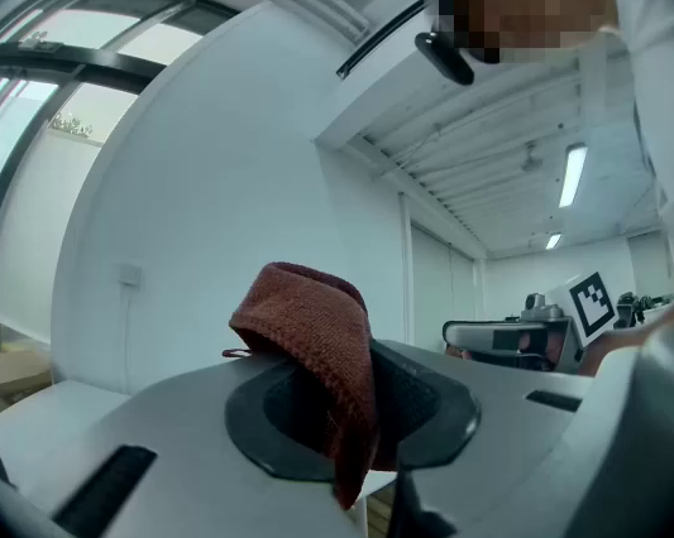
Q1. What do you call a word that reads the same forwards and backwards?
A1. A word that reads the same in both directions is called a palindrome.

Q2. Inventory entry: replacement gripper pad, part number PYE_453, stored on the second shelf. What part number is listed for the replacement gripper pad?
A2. The replacement gripper pad is listed under part number PYE_453.

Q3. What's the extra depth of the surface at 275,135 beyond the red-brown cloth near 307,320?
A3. about 0.940 metres

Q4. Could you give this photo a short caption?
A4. Reddish-brown cloth at a gripper in a white room

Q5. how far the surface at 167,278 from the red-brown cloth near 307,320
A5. about 0.918 metres

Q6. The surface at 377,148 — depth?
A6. about 1.538 metres

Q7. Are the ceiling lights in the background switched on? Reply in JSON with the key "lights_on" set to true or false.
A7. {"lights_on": true}

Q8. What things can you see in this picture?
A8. I can see a reddish-brown cloth, dark and grey gripper parts, white walls, windows, ceiling lights, a black-and-white square marker and some equipment in the background.

